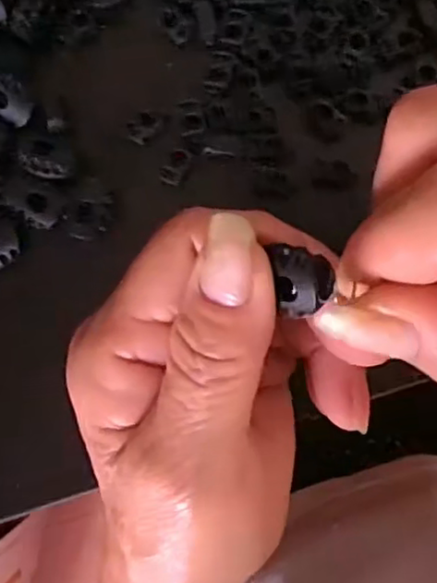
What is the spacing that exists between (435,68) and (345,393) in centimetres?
11.6

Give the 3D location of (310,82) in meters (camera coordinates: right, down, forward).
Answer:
(0.032, -0.074, 0.219)

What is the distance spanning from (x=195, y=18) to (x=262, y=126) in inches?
1.84

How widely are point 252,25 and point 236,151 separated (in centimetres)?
4.6

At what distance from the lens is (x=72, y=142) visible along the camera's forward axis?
22.4cm

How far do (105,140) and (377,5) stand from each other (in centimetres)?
10.7

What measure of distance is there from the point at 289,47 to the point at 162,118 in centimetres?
5.2

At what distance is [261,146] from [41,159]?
7.7 cm

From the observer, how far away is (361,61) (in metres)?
0.217

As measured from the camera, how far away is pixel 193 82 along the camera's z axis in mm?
222

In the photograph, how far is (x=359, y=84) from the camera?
0.218 m

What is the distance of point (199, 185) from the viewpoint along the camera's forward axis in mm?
222

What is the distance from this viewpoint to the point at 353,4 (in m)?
0.217

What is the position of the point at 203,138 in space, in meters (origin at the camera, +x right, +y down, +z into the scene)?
(-0.005, -0.054, 0.221)

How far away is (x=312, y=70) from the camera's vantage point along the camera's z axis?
219 mm

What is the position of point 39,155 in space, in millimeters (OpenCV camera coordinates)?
(-63, -48, 223)

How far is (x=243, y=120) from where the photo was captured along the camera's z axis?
22.0 centimetres

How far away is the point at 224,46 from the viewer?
22.2 cm
